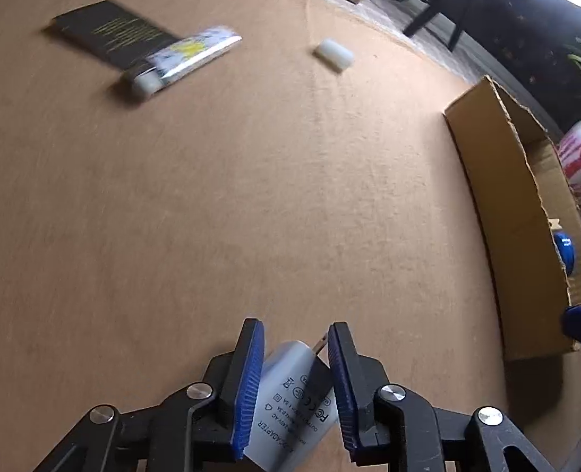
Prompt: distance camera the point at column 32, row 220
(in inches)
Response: 4.1 in

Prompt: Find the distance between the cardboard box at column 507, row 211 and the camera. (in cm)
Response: 22.0 cm

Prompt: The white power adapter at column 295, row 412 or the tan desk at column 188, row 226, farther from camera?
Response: the tan desk

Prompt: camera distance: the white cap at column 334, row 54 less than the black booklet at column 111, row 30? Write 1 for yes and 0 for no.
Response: 0

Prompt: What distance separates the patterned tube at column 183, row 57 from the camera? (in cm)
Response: 15.7 cm

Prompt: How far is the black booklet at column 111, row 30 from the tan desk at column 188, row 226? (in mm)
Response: 142 mm

